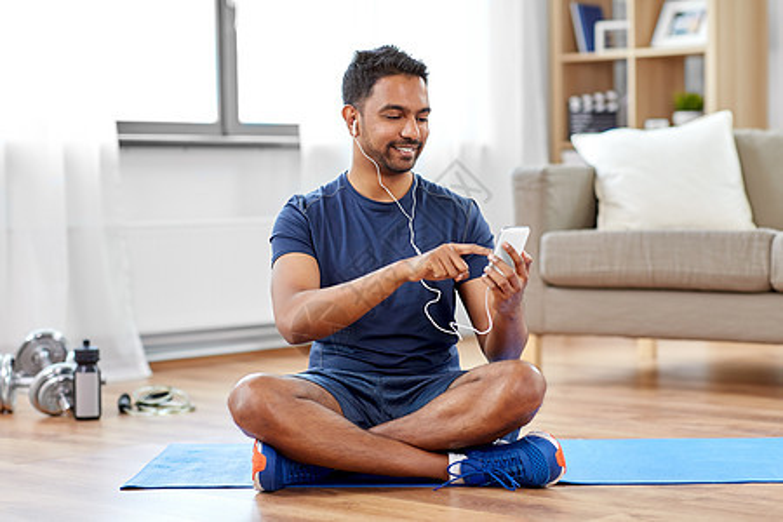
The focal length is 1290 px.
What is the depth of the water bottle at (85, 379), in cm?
330.1
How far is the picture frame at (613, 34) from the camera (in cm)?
552.0
